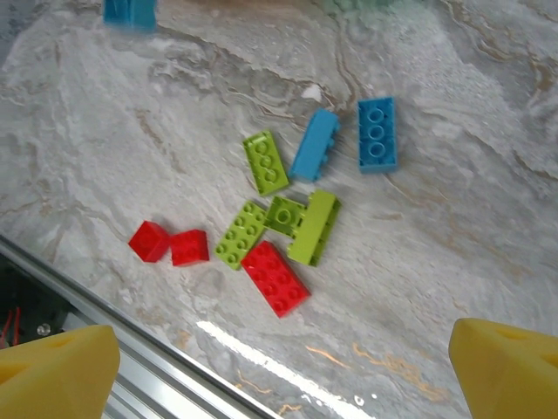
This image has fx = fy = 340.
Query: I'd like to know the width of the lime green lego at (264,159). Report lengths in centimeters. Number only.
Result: 3.1
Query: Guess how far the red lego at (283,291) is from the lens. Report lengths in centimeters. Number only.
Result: 29.6
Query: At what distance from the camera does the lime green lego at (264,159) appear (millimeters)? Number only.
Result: 341
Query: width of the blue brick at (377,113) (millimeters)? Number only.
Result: 31
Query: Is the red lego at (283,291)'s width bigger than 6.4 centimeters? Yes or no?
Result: No
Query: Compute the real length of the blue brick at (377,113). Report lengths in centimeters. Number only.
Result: 6.6
